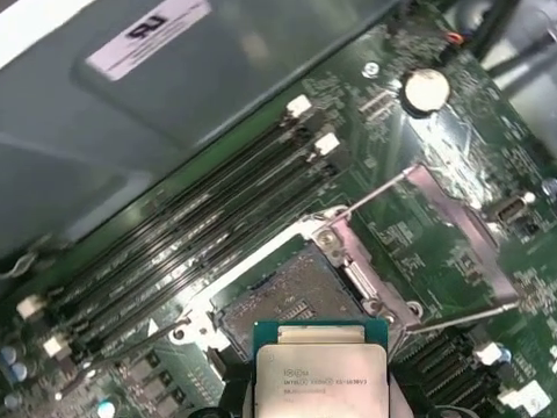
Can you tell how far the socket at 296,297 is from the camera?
From the viewpoint of this photo, the socket at 296,297 is 21.3 cm away.
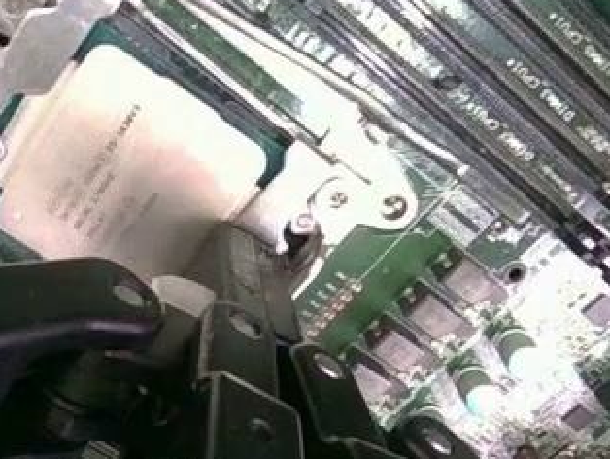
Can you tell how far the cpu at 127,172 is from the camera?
From the viewpoint of this photo, the cpu at 127,172 is 14.5 cm away.
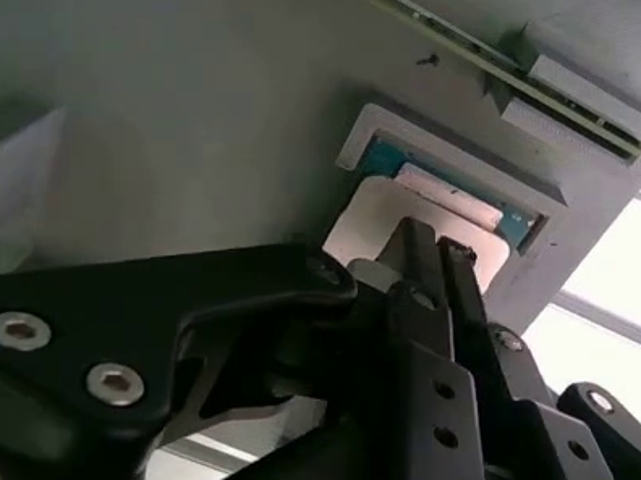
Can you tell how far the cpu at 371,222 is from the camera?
From the viewpoint of this photo, the cpu at 371,222 is 16.2 cm away.
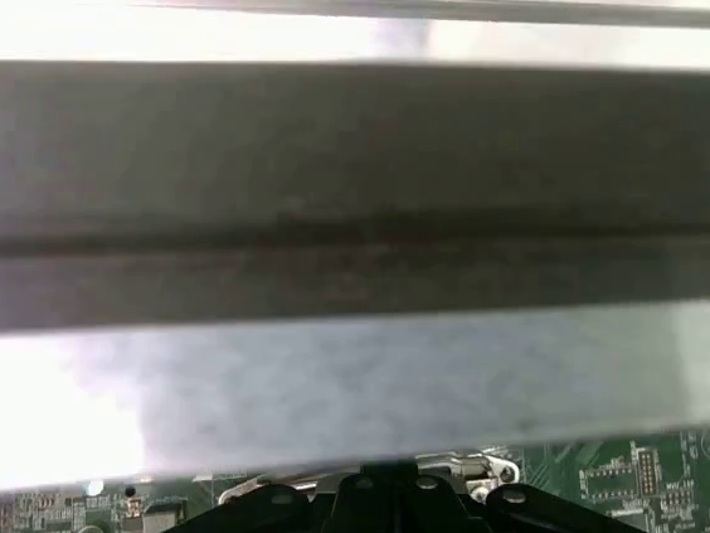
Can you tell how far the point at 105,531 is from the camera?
From the viewpoint of this photo, the point at 105,531 is 15.9 cm away.
